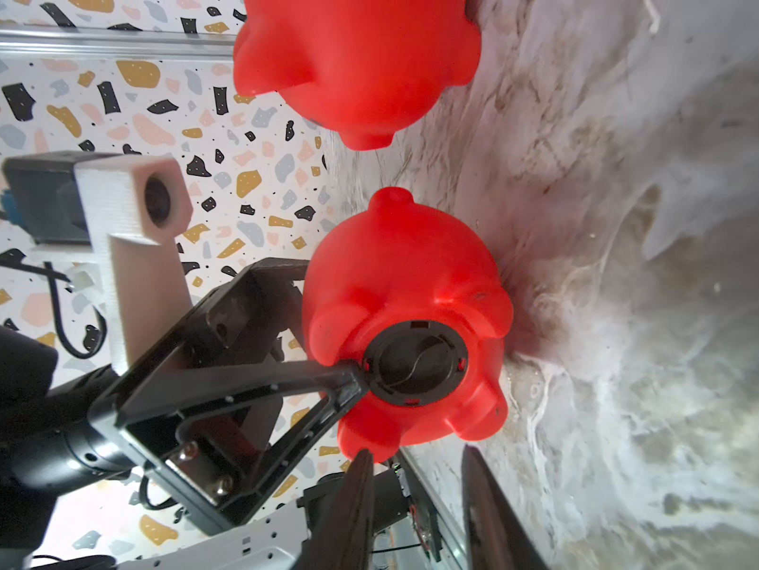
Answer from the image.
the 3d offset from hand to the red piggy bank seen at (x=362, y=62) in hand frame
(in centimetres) 2.3 cm to the left / 10.4 cm up / 8.7 cm forward
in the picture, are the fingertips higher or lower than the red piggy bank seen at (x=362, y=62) lower
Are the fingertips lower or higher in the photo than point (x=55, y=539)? higher
